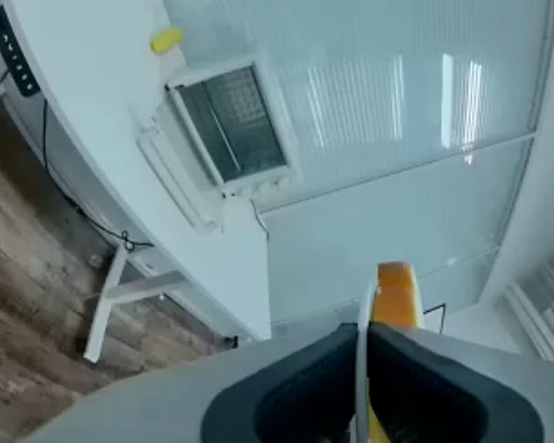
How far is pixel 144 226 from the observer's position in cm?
55.0

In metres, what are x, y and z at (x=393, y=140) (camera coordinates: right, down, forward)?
(0.512, -0.363, 1.115)

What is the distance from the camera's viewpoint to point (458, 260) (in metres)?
1.835

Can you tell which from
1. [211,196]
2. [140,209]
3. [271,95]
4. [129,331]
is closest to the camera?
[140,209]

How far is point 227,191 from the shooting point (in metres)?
0.926

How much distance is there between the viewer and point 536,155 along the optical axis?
45.03 inches

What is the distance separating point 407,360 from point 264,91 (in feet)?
2.429

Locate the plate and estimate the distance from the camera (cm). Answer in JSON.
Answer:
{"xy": [364, 365], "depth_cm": 9.9}

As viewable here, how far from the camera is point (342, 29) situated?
2.627 feet

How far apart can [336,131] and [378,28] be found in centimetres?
44.6

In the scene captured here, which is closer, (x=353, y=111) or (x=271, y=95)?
(x=271, y=95)

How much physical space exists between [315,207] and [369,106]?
1.888ft

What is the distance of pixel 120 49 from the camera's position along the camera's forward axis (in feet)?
1.728

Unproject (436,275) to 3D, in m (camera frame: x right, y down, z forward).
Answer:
(1.250, 0.467, 1.947)

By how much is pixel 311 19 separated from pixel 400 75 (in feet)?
1.359

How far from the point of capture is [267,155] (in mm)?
926

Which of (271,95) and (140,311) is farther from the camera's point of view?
(140,311)

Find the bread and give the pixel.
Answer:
(393, 293)

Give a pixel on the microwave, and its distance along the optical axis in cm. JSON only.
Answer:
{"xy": [229, 122], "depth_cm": 100.8}

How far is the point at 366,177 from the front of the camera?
1.253 meters
